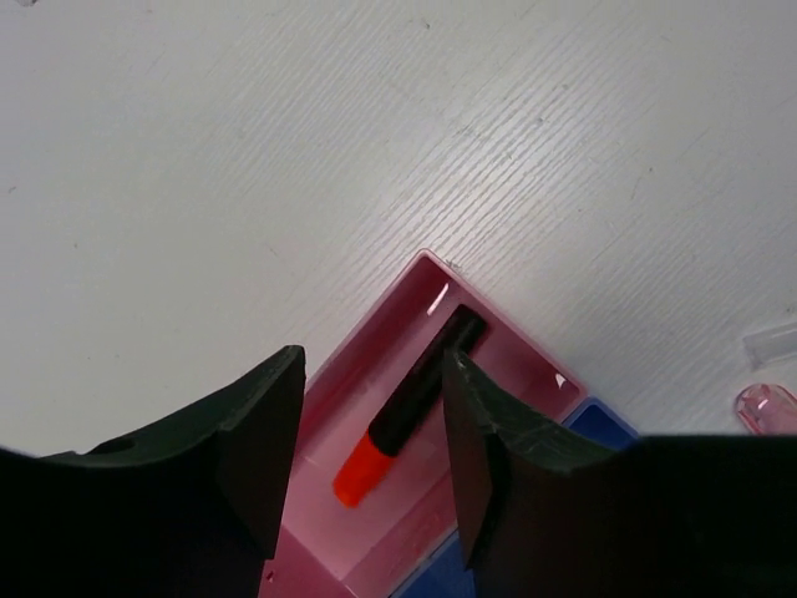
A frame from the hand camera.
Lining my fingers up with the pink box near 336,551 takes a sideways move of 2.1 centimetres to the left.
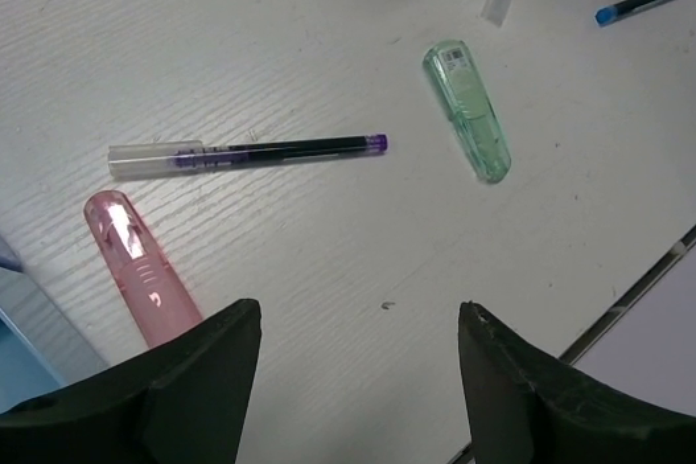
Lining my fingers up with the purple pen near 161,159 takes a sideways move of 10.2 centimetres to the left.
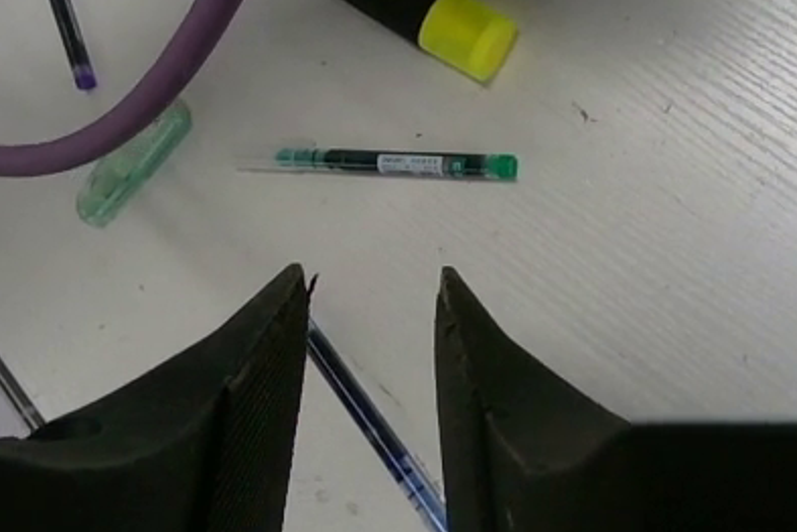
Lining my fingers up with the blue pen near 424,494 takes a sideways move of 1.4 centimetres to the right.
